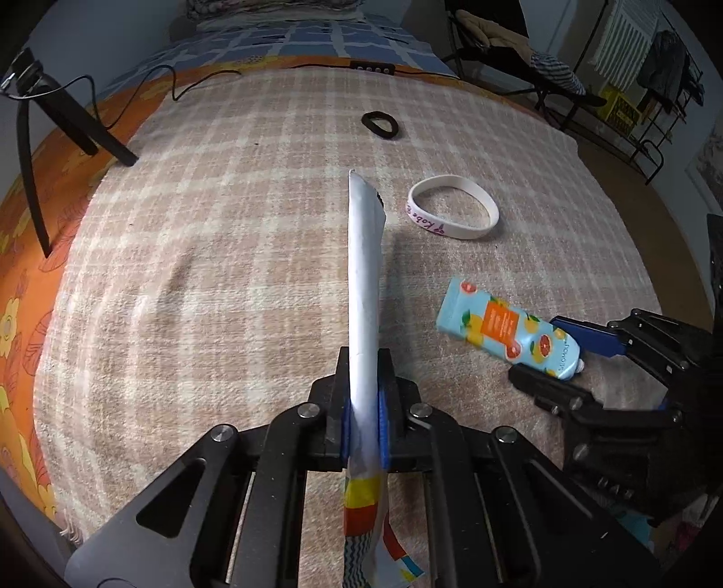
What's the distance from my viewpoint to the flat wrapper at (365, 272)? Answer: Approximately 108 mm
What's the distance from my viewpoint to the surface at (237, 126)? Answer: Approximately 212 mm
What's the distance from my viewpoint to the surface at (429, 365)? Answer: Approximately 141 mm
